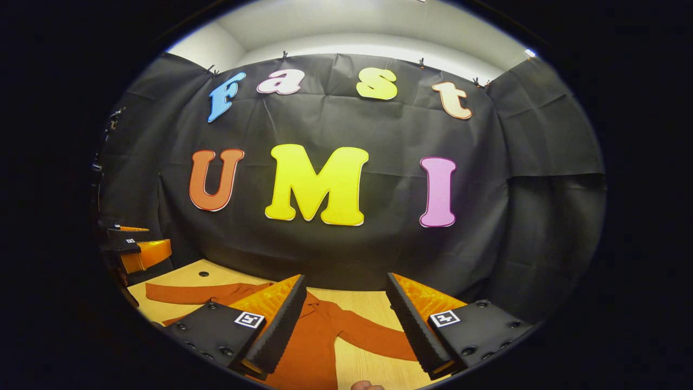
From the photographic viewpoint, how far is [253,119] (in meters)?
0.562

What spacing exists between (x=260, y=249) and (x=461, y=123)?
1.072 metres

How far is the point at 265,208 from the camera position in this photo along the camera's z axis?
587 millimetres

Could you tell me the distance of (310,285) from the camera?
654mm

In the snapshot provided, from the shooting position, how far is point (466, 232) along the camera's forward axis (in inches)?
23.33

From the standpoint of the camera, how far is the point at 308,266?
0.631 meters

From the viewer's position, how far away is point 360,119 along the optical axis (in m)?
0.602

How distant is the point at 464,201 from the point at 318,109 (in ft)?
2.344

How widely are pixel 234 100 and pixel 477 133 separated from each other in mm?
1120

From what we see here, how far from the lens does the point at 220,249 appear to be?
22.80 inches

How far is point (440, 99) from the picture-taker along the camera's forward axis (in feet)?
2.054

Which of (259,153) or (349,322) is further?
(259,153)

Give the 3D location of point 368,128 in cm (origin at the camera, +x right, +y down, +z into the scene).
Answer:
(7.8, -30.4, 60.3)

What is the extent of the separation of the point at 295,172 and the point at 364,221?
0.310 metres

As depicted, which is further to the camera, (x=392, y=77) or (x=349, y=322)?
(x=392, y=77)

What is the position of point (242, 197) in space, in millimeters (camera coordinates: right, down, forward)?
(-396, -6, 574)

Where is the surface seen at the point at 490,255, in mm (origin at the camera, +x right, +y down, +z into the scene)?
(646, 287, 549)

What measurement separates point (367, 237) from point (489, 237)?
556 millimetres

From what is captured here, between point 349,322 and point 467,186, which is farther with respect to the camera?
point 467,186

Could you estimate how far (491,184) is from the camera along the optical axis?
58.2cm

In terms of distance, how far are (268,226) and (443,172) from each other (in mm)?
704
